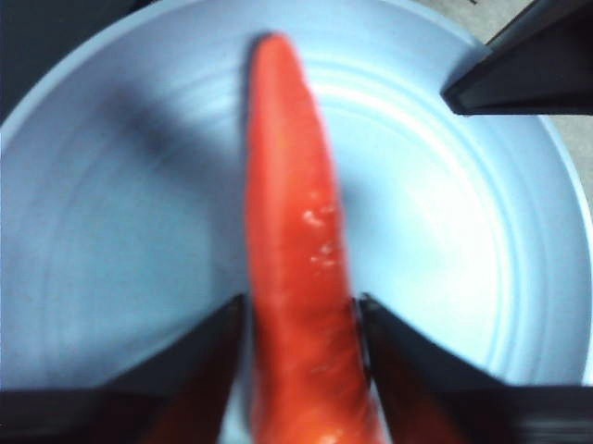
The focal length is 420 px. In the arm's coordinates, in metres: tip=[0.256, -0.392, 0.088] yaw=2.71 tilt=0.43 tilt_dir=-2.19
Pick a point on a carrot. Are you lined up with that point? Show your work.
Carrot: pixel (296, 241)
Spot straight below the gripper: (303, 307)
Offset right in the picture ≈ -0.002 m
Offset up in the picture ≈ 0.020 m
Picture right, in the arm's axes = (cos(yaw), sin(yaw)) = (cos(2.71), sin(2.71)) = (-0.908, 0.418)
Picture up, in the arm's axes = (-sin(yaw), cos(yaw)) = (-0.418, -0.908)
Move = offset right × picture right + offset up × picture up = -0.002 × (-0.908, 0.418) + 0.020 × (-0.418, -0.908) = (-0.007, -0.019) m
Target = tip + move = (0.256, -0.392) + (-0.007, -0.019) = (0.249, -0.411) m
Distance to move = √((-0.007)² + (-0.019)²) = 0.02025 m
Lined up (within 0.02 m)? 0.02025 ≥ 0.02, so no
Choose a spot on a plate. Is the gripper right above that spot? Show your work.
Plate: pixel (111, 232)
Spot straight below the gripper: (303, 307)
Offset right in the picture ≈ -0.061 m
Offset up in the picture ≈ 0.023 m
Picture right, in the arm's axes = (cos(yaw), sin(yaw)) = (cos(2.71), sin(2.71)) = (-0.908, 0.418)
Picture up, in the arm's axes = (-sin(yaw), cos(yaw)) = (-0.418, -0.908)
Move = offset right × picture right + offset up × picture up = -0.061 × (-0.908, 0.418) + 0.023 × (-0.418, -0.908) = (0.046, -0.046) m
Target = tip + move = (0.256, -0.392) + (0.046, -0.046) = (0.302, -0.438) m
Distance to move = √(0.046² + (-0.046)²) = 0.065 m
Lined up (within 0.02 m)? 0.065 ≥ 0.02, so no
